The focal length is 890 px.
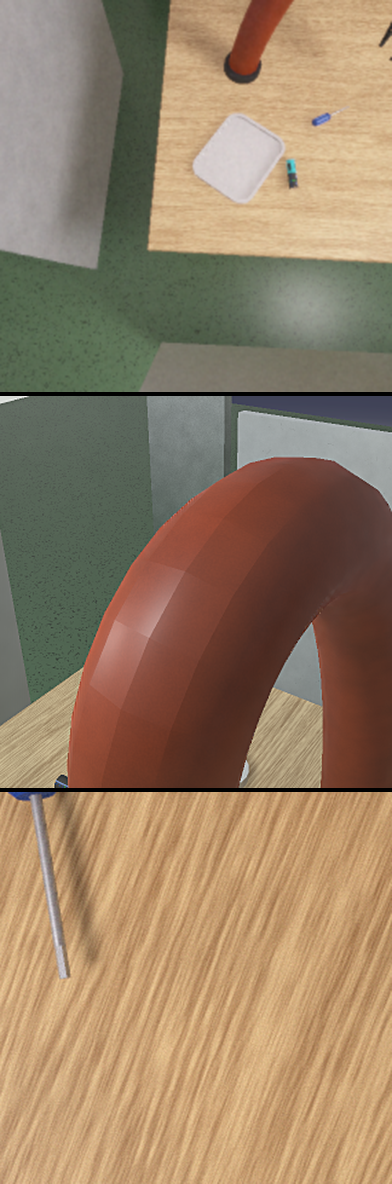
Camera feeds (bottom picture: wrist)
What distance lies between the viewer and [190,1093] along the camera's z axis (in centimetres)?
27.7

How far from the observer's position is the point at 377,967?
271 mm

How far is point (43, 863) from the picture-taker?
26.8 centimetres

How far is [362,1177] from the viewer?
10.73 inches

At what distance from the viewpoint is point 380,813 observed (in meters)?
0.270

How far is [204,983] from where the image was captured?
27.6cm

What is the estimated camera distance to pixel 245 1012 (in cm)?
27.5
